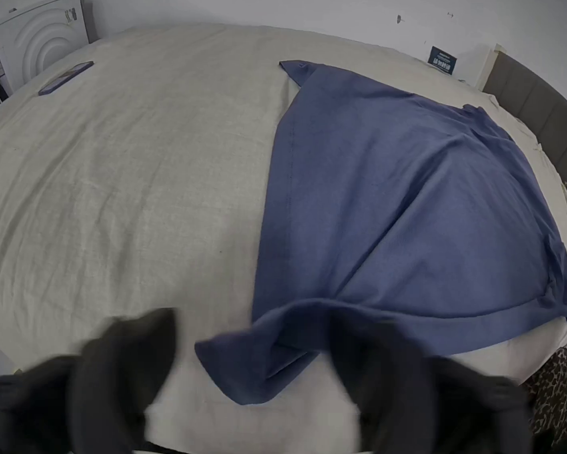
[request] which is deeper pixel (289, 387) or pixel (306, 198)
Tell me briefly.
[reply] Pixel (306, 198) is farther.
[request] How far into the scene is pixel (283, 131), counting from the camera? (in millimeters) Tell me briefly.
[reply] 222 millimeters, roughly.
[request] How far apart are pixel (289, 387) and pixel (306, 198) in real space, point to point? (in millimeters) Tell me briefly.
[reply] 133 millimeters
